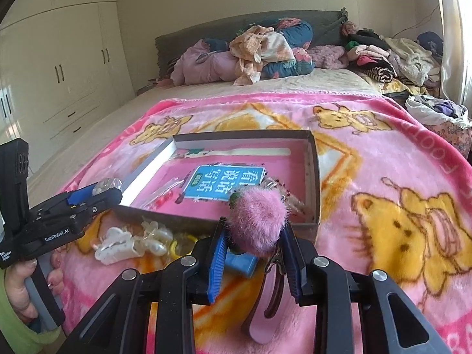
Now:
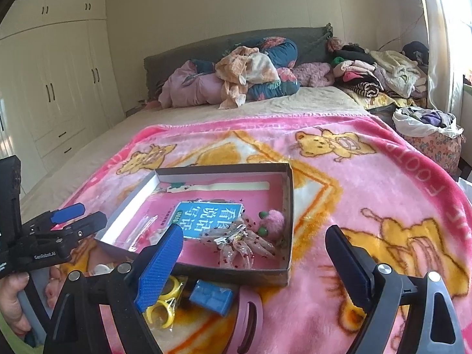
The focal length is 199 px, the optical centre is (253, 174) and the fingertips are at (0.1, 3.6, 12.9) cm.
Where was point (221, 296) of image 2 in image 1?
[247, 256]
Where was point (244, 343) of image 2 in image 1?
[270, 306]
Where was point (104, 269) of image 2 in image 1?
[117, 232]
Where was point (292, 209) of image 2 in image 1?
[318, 172]
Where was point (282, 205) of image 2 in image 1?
[304, 169]
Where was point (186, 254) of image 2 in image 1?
[207, 213]
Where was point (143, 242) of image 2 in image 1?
[161, 204]
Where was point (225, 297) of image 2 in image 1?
[250, 257]
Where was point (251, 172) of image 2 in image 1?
[272, 138]
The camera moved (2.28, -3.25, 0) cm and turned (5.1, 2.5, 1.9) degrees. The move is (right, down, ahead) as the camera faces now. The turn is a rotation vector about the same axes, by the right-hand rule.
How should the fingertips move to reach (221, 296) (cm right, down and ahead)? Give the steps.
In image 1: (247, 256)
Lens distortion: too large to triangulate
Depth ≈ 17.8 cm
Right of the camera ≈ -3.4 cm
Down from the camera ≈ 12.8 cm
Offset = (right, down, depth) - fingertips = (-3.4, 12.8, 17.8) - (0.1, 3.6, 12.9) = (-3.5, 9.2, 4.9) cm
Is that point where the fingertips would close? no
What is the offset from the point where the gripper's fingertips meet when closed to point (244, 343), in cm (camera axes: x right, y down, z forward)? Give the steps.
In image 1: (270, 306)
Lens distortion: too large to triangulate
Depth ≈ 13.8 cm
Right of the camera ≈ -0.9 cm
Down from the camera ≈ 16.0 cm
Offset = (right, down, depth) - fingertips = (-0.9, 16.0, 13.8) - (0.1, 3.6, 12.9) = (-1.0, 12.4, 0.9) cm
Is that point where the fingertips would close? no
